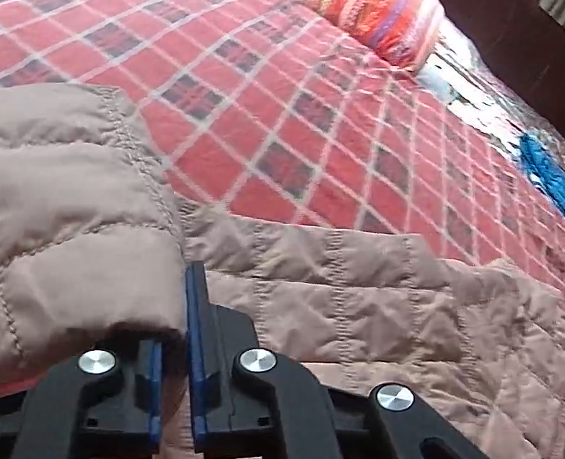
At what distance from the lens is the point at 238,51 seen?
42.9 cm

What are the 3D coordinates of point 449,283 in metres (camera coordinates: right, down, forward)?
(0.131, 0.044, 0.327)

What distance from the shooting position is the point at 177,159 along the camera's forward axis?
30.1cm

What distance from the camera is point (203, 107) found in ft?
1.145

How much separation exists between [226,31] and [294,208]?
0.243 m

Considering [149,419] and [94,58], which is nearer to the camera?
[149,419]

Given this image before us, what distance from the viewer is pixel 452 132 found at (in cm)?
59.0

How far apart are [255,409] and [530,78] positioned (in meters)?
2.801

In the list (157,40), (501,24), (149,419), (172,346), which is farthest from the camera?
(501,24)

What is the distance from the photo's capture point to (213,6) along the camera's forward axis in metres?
0.484

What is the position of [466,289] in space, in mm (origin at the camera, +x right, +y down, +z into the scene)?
(153, 53, 344)

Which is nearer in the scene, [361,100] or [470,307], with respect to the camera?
[470,307]

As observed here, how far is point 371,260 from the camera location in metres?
0.301

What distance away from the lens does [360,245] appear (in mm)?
305

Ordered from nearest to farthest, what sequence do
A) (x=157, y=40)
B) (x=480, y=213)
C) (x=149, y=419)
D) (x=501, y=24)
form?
(x=149, y=419) < (x=157, y=40) < (x=480, y=213) < (x=501, y=24)

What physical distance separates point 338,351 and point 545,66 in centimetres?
267.0

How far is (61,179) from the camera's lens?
0.108 metres

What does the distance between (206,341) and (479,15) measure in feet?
8.912

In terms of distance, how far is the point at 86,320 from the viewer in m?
0.090

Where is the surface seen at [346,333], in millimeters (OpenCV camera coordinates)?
(40, 62, 262)

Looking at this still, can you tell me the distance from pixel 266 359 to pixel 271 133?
30.6 centimetres

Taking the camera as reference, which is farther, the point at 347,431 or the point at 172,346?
the point at 172,346

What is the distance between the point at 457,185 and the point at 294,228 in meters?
0.284
